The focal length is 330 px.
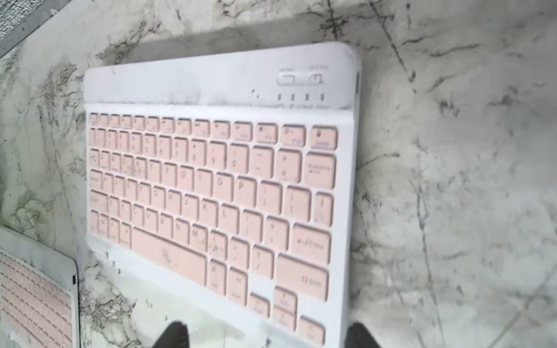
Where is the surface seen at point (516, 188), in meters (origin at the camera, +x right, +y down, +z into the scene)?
(0.092, 0.005, 0.132)

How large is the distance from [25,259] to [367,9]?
495 mm

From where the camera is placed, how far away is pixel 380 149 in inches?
6.33

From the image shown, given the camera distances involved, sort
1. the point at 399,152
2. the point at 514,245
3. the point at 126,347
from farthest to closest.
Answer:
the point at 126,347
the point at 399,152
the point at 514,245

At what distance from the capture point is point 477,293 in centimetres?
14.3

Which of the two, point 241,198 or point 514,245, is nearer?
point 514,245

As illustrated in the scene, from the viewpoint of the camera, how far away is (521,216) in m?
0.13

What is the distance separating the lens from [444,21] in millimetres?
141

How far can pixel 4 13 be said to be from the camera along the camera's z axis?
1.439 ft

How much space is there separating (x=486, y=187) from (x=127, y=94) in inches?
9.32

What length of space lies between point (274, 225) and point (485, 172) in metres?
0.10

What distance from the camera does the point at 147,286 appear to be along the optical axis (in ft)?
0.92

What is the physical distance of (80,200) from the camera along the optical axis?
0.34 meters

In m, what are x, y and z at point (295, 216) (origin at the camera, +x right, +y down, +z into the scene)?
(0.008, 0.020, 0.175)

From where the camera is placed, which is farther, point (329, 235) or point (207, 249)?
point (207, 249)

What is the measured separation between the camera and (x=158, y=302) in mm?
274

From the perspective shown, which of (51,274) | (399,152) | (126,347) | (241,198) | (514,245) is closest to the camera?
(514,245)

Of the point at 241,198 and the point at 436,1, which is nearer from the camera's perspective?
the point at 436,1

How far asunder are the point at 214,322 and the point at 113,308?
139 mm

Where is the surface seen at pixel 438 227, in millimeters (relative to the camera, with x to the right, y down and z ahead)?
(70, 21, 149)

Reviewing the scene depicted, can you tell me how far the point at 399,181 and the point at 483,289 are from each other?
0.169 ft

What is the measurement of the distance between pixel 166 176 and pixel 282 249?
101 mm

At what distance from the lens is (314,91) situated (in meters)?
0.16
